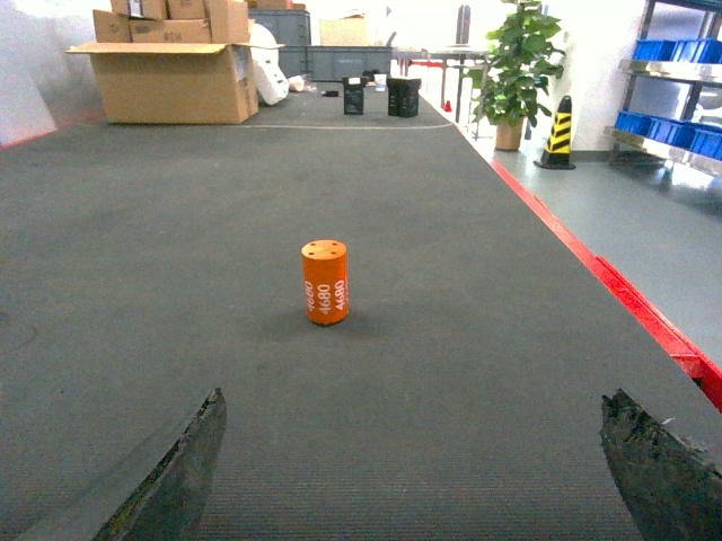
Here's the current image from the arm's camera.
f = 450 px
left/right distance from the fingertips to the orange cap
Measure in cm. Best guess: 5.5 cm left.
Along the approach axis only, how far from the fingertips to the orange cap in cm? Approx. 30.4 cm.
